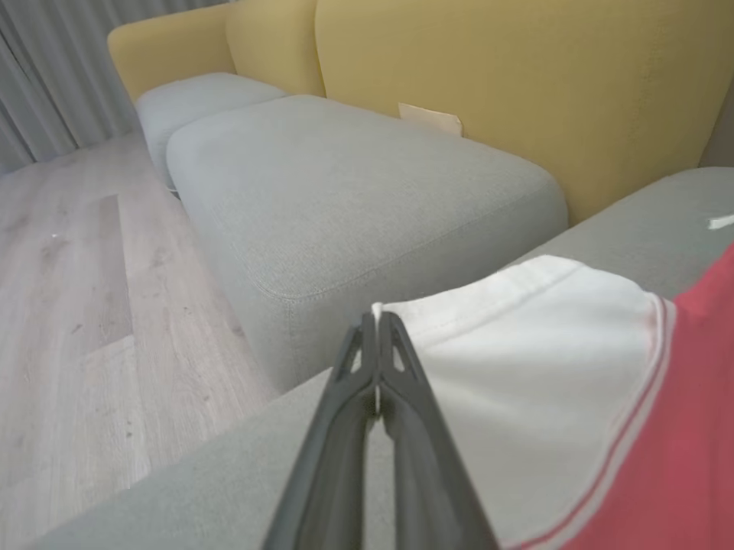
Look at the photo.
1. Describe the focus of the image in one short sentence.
The image is somewhat soft, with the gripper blurred towards the bottom edge.
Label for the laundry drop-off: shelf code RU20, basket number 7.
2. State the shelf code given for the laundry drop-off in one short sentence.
The shelf code is RU20.
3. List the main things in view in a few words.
sofa, red and white fabric, gripper, wooden floor, curtain
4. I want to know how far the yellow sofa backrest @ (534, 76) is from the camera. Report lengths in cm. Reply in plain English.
I'd say 65.6 cm.
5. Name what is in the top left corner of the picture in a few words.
a grey curtain
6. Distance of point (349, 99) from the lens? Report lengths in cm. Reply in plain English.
The camera is 126.5 cm from point (349, 99).
